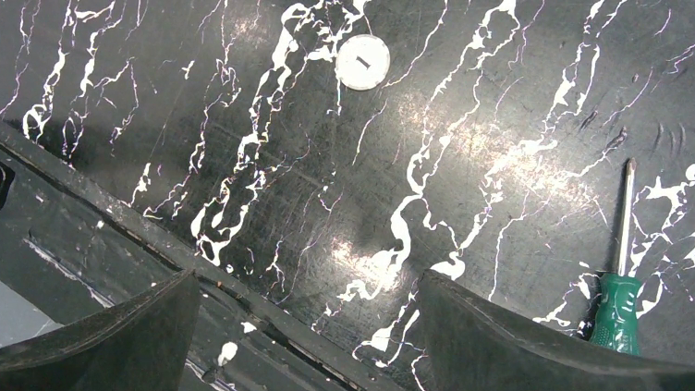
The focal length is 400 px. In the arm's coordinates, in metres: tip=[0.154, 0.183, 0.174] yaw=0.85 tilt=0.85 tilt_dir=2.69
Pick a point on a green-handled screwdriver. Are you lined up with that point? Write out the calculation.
Green-handled screwdriver: at (617, 310)
Spot straight below the gripper: (368, 238)
Gap right in the picture ≈ 0.159 m
Gap up in the picture ≈ -0.040 m
Picture right, in the arm's axes = (cos(yaw), sin(yaw)) = (cos(0.85), sin(0.85)) = (0.660, 0.751)
Picture up, in the arm's axes = (-sin(yaw), cos(yaw)) = (-0.751, 0.660)
Move = gap right * picture right + gap up * picture up = 0.159 * (0.660, 0.751) + (-0.040) * (-0.751, 0.660) = (0.135, 0.093) m
New position = tip + move = (0.154, 0.183) + (0.135, 0.093) = (0.289, 0.276) m
Distance to move = sqrt(0.135^2 + 0.093^2) = 0.164 m
Lined up (within 0.02 m)? 0.164 >= 0.02, so no
